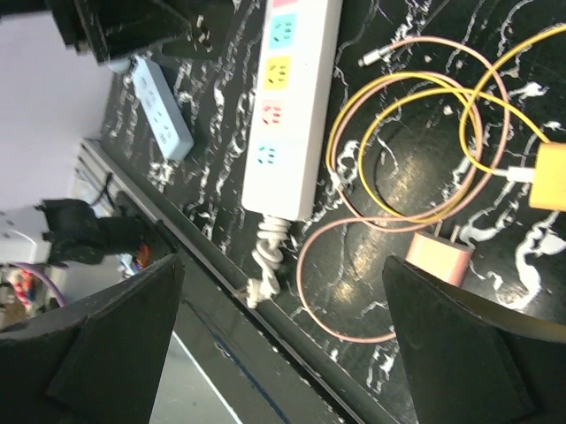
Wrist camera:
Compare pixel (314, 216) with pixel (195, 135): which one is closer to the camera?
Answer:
pixel (314, 216)
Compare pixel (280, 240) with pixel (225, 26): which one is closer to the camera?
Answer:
pixel (225, 26)
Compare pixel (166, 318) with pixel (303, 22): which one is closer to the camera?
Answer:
pixel (166, 318)
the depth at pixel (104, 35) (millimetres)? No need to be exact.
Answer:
259 millimetres
